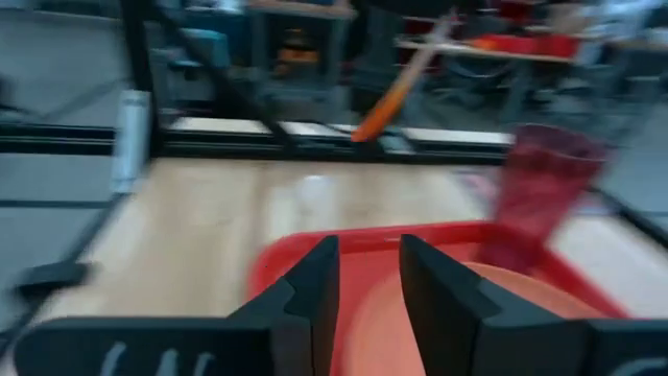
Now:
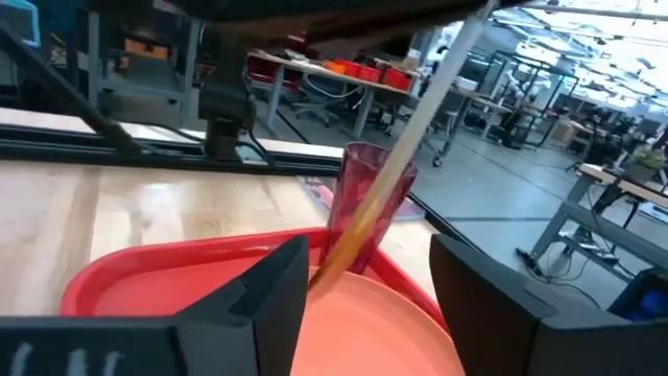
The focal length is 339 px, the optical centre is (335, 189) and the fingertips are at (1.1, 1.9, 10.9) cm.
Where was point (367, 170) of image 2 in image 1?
[546, 158]
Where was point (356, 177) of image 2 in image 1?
[530, 165]
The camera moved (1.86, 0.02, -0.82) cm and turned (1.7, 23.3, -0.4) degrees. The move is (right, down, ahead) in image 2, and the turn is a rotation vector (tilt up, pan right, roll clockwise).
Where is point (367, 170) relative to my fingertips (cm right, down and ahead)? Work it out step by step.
Match in image 1: (546, 158)
Lens distortion: small, but the shift is too small to rely on once the turn is undone
Depth ≈ 35.6 cm
Right of the camera = (x - centre x) * depth / focal length = (367 - 335) * 35.6 / 339 = 3.4 cm
Down from the camera = (y - centre y) * depth / focal length = (170 - 189) * 35.6 / 339 = -2.0 cm
Offset = (right, down, depth) - fingertips = (3.4, -2.0, 35.6) - (1.1, 1.9, 10.9) = (2.3, -3.9, 24.7) cm
Between the fingers? no
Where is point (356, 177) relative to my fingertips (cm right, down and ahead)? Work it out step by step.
Match in image 1: (530, 165)
Lens distortion: small, but the shift is too small to rely on once the turn is undone
Depth ≈ 36.4 cm
Right of the camera = (x - centre x) * depth / focal length = (356 - 335) * 36.4 / 339 = 2.3 cm
Down from the camera = (y - centre y) * depth / focal length = (177 - 189) * 36.4 / 339 = -1.3 cm
Offset = (right, down, depth) - fingertips = (2.3, -1.3, 36.4) - (1.1, 1.9, 10.9) = (1.2, -3.2, 25.5) cm
Between the fingers? no
